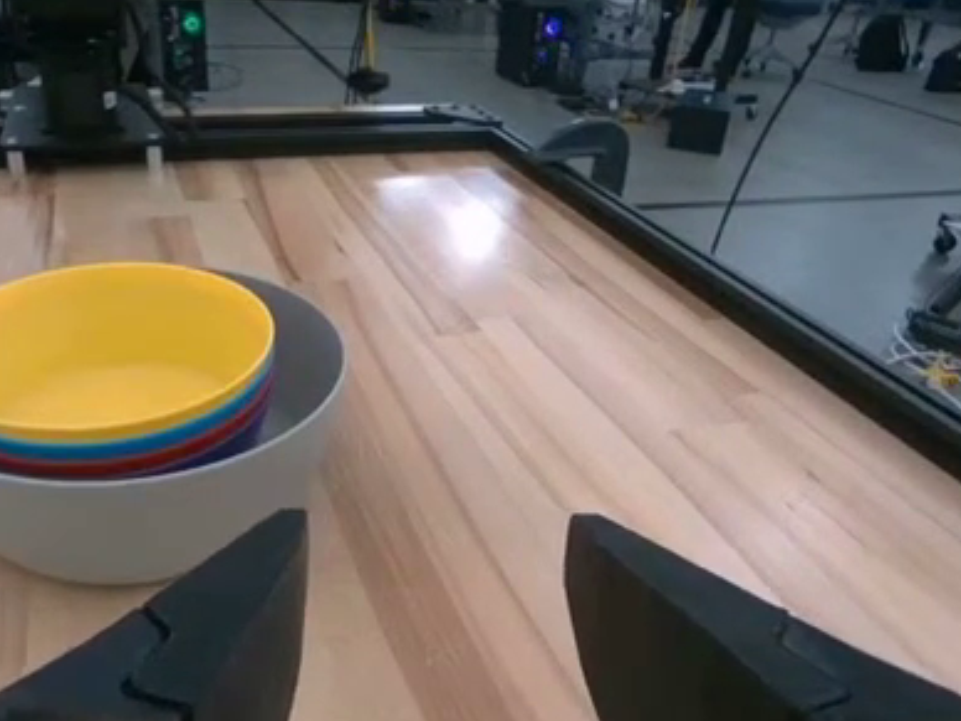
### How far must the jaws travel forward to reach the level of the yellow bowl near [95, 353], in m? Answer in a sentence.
To be level with the yellow bowl near [95, 353], the gripper must still advance 0.210m.

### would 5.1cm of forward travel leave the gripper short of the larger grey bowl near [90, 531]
yes

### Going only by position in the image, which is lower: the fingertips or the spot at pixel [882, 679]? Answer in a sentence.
The spot at pixel [882, 679] is lower in the image.

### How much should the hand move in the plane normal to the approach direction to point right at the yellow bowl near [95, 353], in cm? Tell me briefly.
Move the gripper 12.4cm to the left and 3.7cm down.

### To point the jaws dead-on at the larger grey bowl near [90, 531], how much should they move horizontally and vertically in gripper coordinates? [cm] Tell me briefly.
Move 9.8cm to the left and 6.6cm down.

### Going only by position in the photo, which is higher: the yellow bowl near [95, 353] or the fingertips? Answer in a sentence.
The yellow bowl near [95, 353] is higher in the photo.

